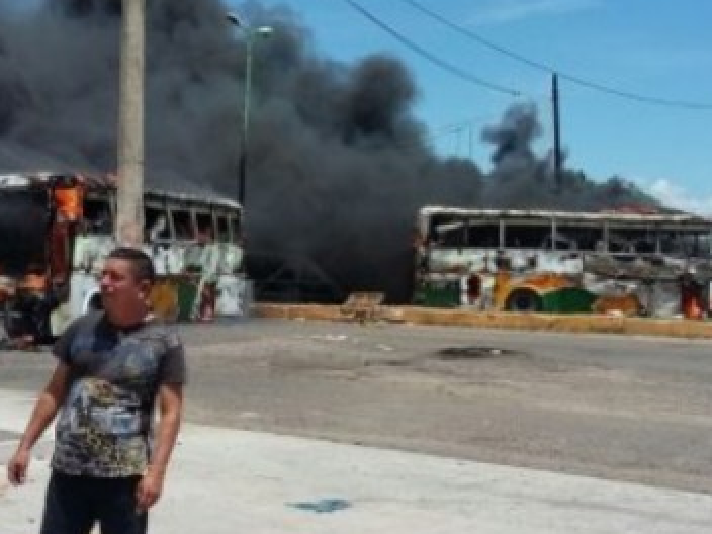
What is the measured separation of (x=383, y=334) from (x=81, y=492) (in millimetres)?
19944

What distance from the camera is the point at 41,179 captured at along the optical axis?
19778 millimetres

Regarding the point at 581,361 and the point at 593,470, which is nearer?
the point at 593,470

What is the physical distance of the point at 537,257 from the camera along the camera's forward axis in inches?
1179

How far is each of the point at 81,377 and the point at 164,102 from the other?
3595 centimetres

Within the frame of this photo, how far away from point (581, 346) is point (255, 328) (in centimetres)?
593

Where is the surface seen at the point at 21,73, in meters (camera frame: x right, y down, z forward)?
(-6.88, -3.98, 28.49)

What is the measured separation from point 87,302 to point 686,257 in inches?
582

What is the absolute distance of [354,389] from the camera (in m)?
15.4

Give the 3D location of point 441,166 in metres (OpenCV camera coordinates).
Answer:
(2.75, -3.20, 43.67)

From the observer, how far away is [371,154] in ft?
143

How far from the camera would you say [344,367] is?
18.0m

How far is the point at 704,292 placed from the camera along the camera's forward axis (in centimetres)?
2922

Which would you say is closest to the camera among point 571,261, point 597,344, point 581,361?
point 581,361

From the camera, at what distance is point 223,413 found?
42.2 ft

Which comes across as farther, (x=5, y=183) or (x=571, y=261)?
(x=571, y=261)

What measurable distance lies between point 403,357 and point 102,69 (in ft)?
60.3

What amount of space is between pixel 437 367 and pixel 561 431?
20.3 ft

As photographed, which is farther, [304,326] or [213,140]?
[213,140]

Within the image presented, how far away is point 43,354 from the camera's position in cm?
1895

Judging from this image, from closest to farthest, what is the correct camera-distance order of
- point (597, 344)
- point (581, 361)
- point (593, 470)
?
point (593, 470), point (581, 361), point (597, 344)

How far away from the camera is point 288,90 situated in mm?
45212

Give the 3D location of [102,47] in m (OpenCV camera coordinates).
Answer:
(-6.59, -5.70, 35.85)
